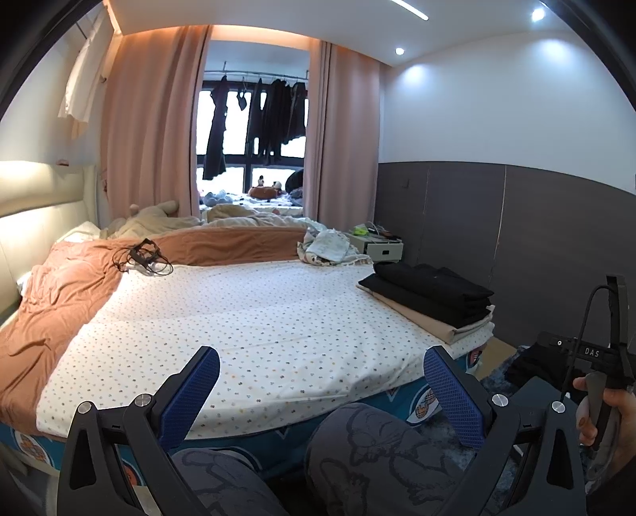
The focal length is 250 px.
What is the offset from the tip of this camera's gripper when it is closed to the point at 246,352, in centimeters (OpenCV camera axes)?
(-16.7, 14.2, 39.7)

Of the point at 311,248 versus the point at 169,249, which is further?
the point at 311,248

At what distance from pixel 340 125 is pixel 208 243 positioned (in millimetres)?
1642

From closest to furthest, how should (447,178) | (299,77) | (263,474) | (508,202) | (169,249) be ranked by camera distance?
(263,474)
(169,249)
(508,202)
(447,178)
(299,77)

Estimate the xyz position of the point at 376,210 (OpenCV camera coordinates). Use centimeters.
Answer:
(59.7, -68.8, 247.0)

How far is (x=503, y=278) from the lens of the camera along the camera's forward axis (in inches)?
50.72

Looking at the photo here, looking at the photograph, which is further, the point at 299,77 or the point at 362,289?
the point at 299,77

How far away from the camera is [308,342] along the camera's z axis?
0.586m

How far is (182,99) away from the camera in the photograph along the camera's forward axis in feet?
4.356

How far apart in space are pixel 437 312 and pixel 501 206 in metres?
1.205

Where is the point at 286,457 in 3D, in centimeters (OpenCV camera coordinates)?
(-7.5, 41.4, 44.5)

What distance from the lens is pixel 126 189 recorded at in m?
1.408

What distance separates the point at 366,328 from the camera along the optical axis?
661mm

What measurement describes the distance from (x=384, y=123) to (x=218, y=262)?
2214mm

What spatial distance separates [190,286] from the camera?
87.7 centimetres

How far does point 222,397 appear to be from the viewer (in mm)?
384

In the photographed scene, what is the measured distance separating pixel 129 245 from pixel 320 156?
1.642 meters

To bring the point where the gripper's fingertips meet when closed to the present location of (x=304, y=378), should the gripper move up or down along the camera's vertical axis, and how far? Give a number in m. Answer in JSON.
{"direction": "down", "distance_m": 0.171}

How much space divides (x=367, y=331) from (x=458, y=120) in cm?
184.5

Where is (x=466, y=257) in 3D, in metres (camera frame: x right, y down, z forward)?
(1.073, -0.131, 1.562)

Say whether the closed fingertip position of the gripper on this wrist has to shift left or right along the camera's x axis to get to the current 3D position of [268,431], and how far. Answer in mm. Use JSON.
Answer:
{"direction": "left", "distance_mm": 99}

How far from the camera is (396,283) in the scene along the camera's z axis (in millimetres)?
770

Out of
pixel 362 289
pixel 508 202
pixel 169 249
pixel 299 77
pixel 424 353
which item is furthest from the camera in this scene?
pixel 299 77

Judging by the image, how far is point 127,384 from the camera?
0.344 meters

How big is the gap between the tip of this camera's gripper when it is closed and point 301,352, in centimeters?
44.0

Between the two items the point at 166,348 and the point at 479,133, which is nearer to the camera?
the point at 166,348

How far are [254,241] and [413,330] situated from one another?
93.5cm
